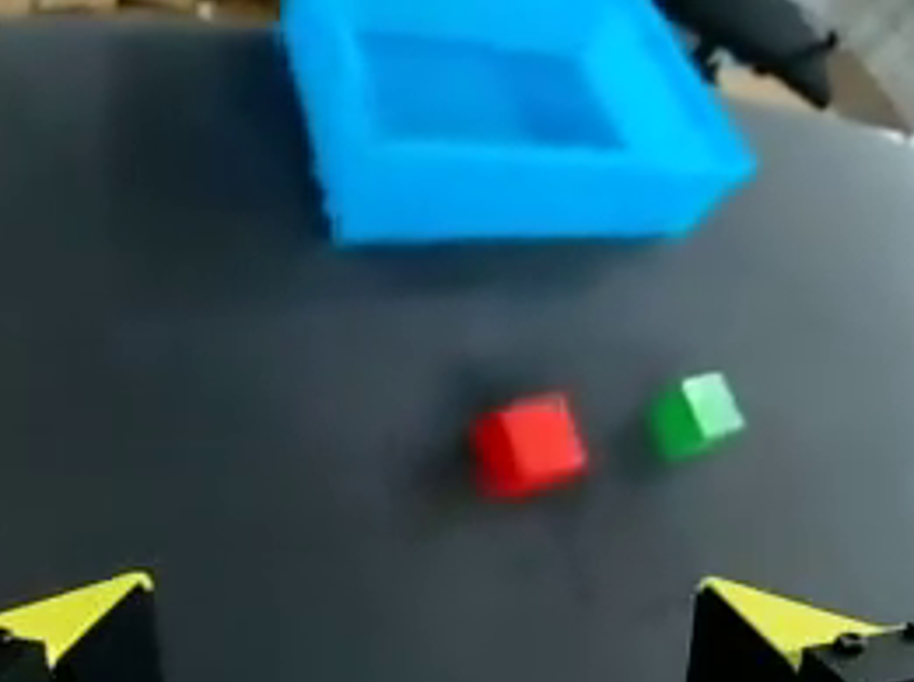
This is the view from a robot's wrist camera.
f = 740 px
width across the red cube at (527, 442): 4.1cm.
the green cube at (691, 414) distance from lens: 32.9cm.
the blue plastic box at (499, 92) vs the red cube at (527, 442) farther: The blue plastic box.
